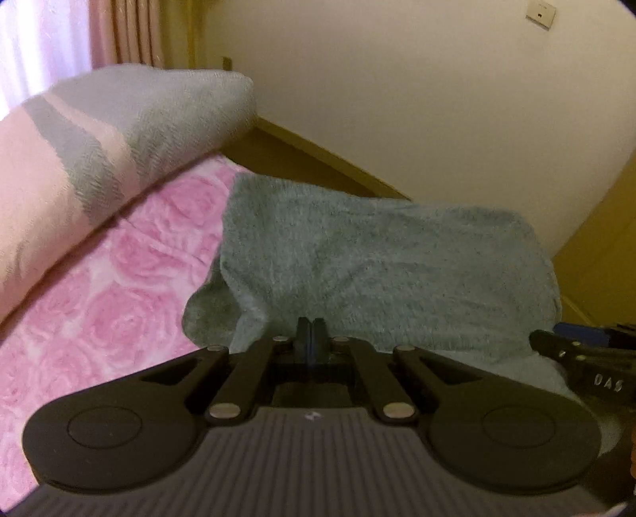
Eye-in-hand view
**Which of the pink rose-patterned bed cover @ (99,310) and the cream wall @ (416,88) is at the front, depth-wise?**
The pink rose-patterned bed cover.

**Does the surface at (125,103) fall at a range of less than 0.2 m from the camera?**
No.

**What is the direct line distance between the cream wall @ (416,88) and the pink rose-patterned bed cover @ (99,310) (m)?**
1.14 m.

**If I'm looking through this camera, how far away is the surface at (323,378) (m)?**
0.09 m.

